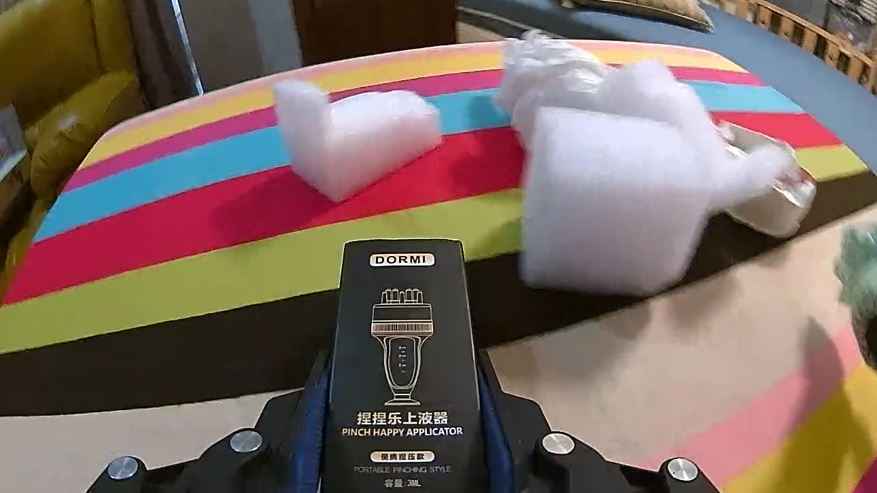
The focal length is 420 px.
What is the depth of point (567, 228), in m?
0.141
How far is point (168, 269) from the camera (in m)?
0.198
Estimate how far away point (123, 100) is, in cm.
81.6
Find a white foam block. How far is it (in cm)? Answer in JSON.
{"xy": [344, 144], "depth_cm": 20.3}
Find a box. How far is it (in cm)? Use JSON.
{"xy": [404, 458], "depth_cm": 8.9}
